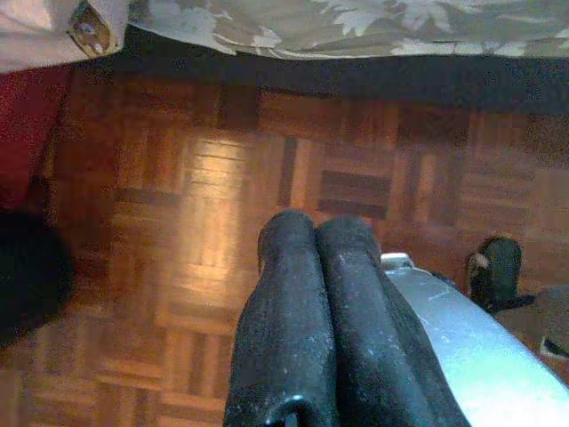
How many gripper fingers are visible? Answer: Two.
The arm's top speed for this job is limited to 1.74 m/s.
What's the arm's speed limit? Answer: 1.74 m/s.
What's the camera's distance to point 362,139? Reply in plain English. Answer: I'd say 0.673 metres.
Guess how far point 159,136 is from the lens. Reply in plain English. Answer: It's roughly 0.679 metres from the lens.
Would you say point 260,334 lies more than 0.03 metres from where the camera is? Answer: Yep
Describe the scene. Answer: The camera looks down past two dark gripper fingers at a brown parquet floor. Patterned fabric with a leaf design runs along the top, with a dark band beneath it. There is something red at the left, a blurry dark shape below it, and a shiny silver object at the lower right.
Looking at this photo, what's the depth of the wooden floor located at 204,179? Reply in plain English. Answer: The camera is 0.681 metres from the wooden floor located at 204,179.
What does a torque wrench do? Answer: It tightens a fastener to a chosen torque.
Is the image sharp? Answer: No, it's grainy and a bit soft.
